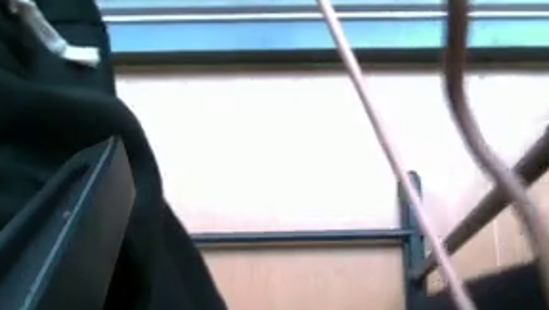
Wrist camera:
depth to the spot at (372, 265) = 1.17 m
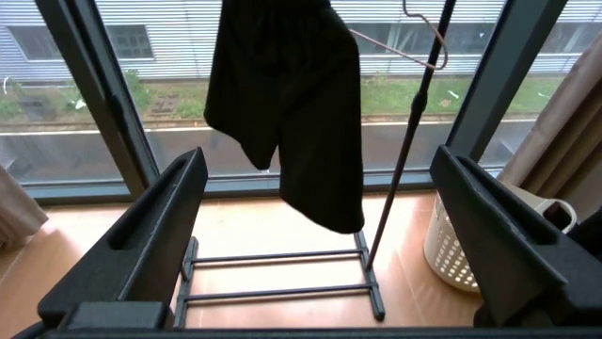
depth to the spot at (425, 298) = 1.24 m
